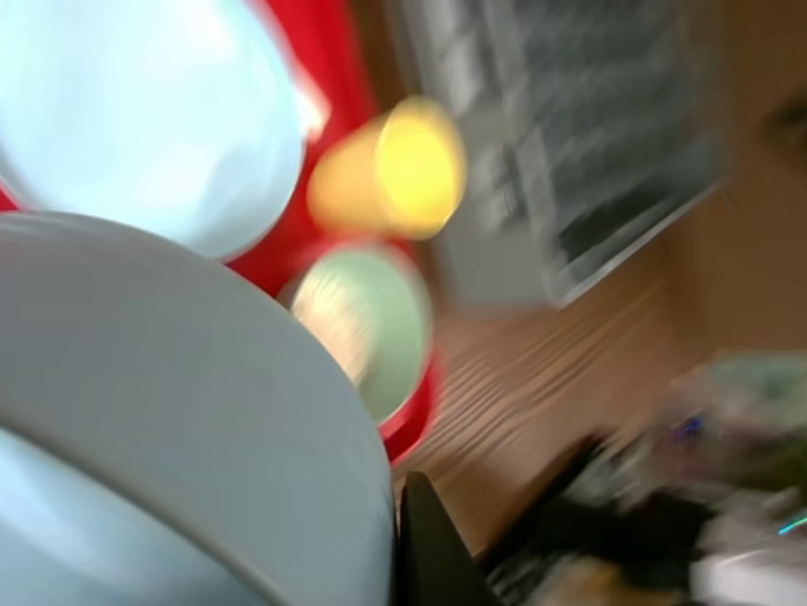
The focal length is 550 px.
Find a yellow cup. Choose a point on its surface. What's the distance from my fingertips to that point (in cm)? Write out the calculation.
Where the fingertips would meet: at (390, 498), depth ≈ 9.5 cm
Yellow cup: at (389, 175), depth ≈ 31.8 cm
Ahead = object depth − fingertip depth = 31.8 − 9.5 = 22.3 cm
Right of the fingertips ≈ -0.3 cm
Down from the fingertips ≈ -10.9 cm
Straight-line distance = √(ahead² + right² + down²) = √(22.3² + (-0.3)² + (-10.9)²) = 24.8 cm
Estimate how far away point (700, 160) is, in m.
0.67
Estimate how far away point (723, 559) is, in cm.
42.8
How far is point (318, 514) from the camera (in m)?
0.06
